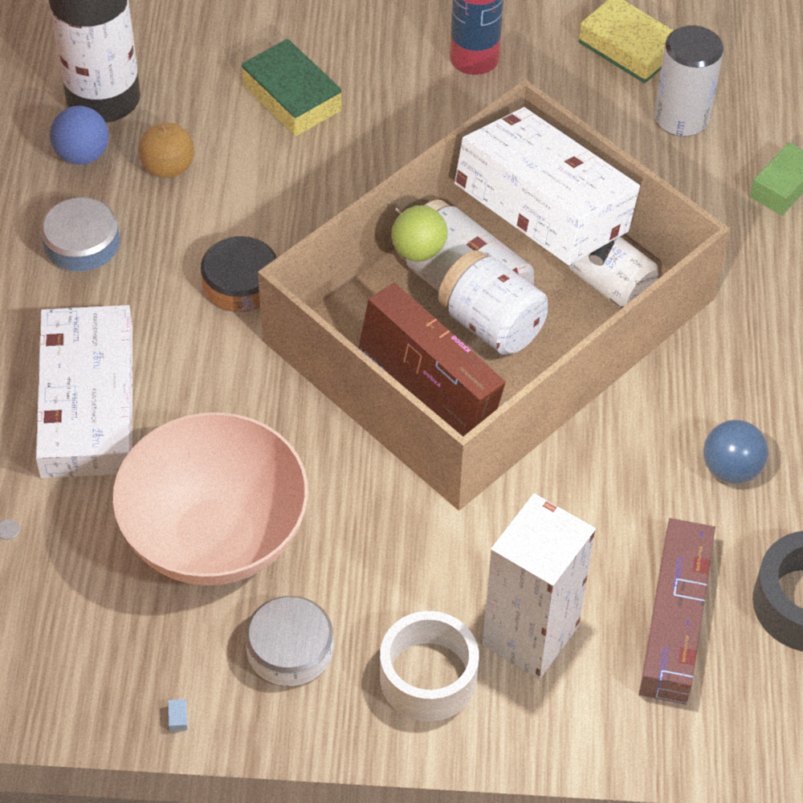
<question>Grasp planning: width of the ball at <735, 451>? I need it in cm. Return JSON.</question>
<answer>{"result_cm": 6}</answer>
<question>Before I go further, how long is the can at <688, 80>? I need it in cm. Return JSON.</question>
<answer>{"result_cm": 13}</answer>
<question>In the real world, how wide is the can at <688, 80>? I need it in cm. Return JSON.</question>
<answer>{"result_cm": 6}</answer>
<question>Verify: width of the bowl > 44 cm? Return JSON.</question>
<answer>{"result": false}</answer>
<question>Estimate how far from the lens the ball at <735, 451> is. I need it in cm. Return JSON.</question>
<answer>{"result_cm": 208}</answer>
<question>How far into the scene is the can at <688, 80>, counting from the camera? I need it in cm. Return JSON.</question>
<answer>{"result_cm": 233}</answer>
